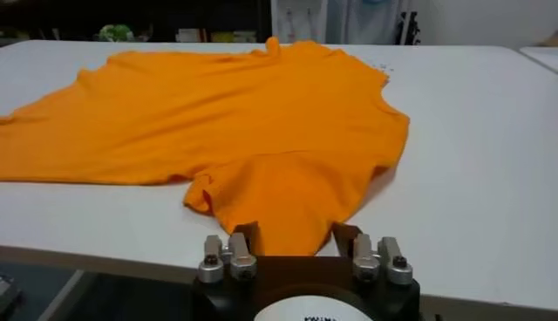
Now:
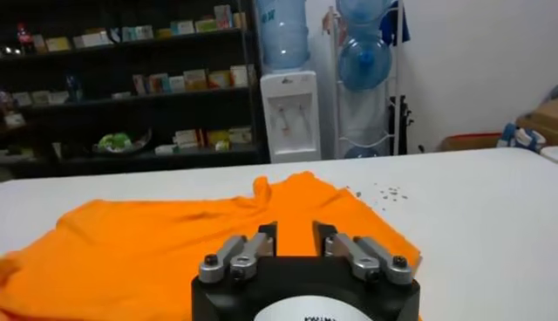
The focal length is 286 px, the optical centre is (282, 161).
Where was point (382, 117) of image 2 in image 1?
[390, 35]
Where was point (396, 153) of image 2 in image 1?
hidden
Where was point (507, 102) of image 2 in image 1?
[520, 31]
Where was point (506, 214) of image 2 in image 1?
[469, 83]
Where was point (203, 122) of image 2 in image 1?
[208, 23]
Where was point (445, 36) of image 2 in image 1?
out of view
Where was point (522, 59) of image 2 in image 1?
out of view
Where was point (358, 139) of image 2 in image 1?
hidden
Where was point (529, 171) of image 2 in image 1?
[502, 61]
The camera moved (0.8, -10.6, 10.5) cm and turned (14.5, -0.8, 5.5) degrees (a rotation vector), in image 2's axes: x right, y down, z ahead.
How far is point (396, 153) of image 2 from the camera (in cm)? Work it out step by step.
Match in image 1: hidden, so can't triangulate
Estimated depth: about 164.3 cm
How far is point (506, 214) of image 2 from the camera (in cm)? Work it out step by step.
Match in image 1: (469, 83)
Lens distortion: small
Corrected for the turn = (469, 83) rotated by (-14.5, 0.8, -5.5) degrees = (462, 140)
Shift in y = 140 - 214 = -74 px
Pixels from centre = 140 - 161 = -21 px
Depth = (focal length * move down - pixels from centre * move ahead) / shift = (286 * (-10.6) - (-21) * 10.5) / (-74) = (-3031.6 - (-220.5)) / (-74) = -2811.1 / (-74) = 38.0 cm
